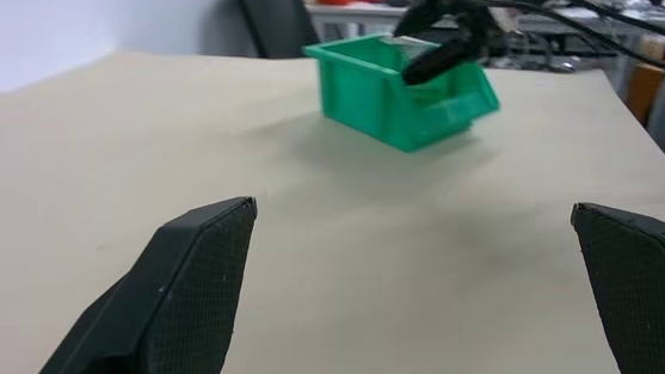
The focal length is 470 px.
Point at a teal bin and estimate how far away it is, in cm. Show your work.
Pixel: (367, 96)
Opposite edges: (318, 69), (476, 118)
Apparent span = √((476 − 318)² + (118 − 69)²) = 165 px
Physical span ≈ 17.3 cm
Distance from the camera = focal length × physical span / apparent span = 470 × 17.3 / 165 = 49.3 cm
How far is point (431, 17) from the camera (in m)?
0.42
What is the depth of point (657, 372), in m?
0.07
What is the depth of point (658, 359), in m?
0.07
